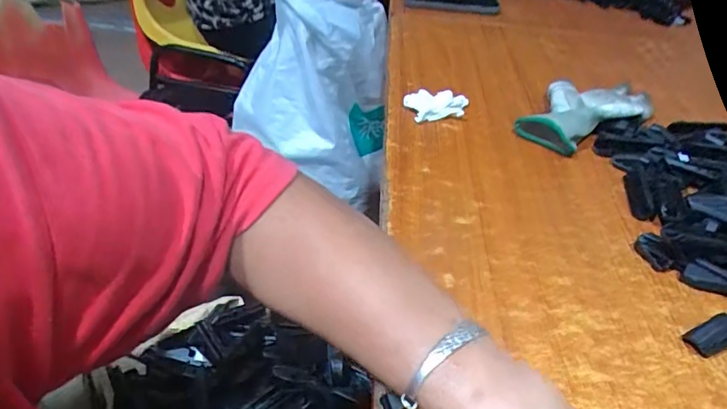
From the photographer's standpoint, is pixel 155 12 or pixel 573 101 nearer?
pixel 573 101

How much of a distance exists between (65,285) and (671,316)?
406 millimetres

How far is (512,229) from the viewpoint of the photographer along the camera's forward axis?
0.449m

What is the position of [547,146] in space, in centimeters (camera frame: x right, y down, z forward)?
(20.4, -6.4, 54.9)

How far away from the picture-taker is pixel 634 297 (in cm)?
39.5

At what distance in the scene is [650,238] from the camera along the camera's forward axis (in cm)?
42.7

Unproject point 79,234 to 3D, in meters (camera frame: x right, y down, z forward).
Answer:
(-0.115, 0.012, 0.201)

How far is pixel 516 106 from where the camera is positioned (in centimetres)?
63.6

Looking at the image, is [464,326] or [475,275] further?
[475,275]

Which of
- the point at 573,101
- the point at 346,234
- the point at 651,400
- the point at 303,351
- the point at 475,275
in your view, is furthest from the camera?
the point at 303,351

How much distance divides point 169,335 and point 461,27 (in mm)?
674

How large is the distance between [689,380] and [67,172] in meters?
0.394

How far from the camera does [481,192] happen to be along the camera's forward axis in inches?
19.05

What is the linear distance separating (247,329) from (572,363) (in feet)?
1.741

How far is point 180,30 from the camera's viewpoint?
1194mm

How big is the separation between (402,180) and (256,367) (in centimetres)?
39.3

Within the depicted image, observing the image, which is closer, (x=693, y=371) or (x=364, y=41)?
(x=693, y=371)

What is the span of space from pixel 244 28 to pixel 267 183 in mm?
938

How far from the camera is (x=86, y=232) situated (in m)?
0.203

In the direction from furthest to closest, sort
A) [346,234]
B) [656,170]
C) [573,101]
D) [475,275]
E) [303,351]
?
[303,351], [573,101], [656,170], [475,275], [346,234]

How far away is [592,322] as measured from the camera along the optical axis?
14.69 inches

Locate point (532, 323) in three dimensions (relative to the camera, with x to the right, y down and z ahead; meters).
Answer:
(0.125, 0.088, 0.366)

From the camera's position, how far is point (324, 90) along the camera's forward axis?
81.2 centimetres
